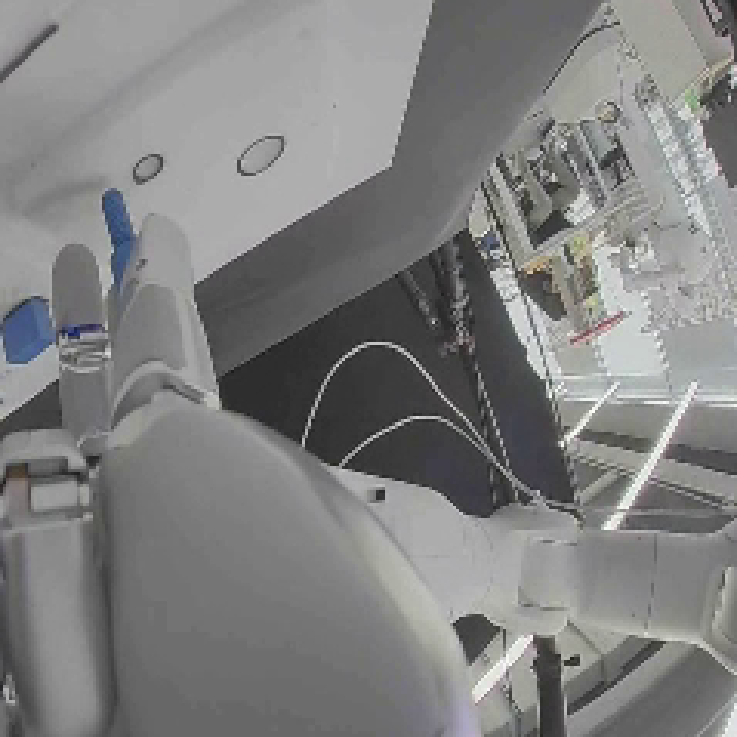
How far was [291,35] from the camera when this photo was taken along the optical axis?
0.116m

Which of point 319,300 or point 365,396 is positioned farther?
point 365,396

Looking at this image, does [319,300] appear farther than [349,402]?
No

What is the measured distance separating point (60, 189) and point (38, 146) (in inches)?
0.78

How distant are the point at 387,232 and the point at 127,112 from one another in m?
0.343

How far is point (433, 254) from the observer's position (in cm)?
80.1

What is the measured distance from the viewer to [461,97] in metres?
0.237

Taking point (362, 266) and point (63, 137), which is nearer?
point (63, 137)

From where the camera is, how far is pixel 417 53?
0.171 m

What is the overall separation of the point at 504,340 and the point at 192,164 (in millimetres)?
1449

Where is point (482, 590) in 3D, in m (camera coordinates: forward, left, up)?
(0.371, -0.114, -0.162)

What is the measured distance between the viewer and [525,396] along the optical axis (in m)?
1.444

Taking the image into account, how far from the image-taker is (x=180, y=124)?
117 mm

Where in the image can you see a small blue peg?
(121, 229)

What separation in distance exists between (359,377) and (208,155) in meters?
0.751

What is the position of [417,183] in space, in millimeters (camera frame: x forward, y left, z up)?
(336, -44, 120)

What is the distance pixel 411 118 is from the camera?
0.226 m

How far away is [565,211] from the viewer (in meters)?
3.364
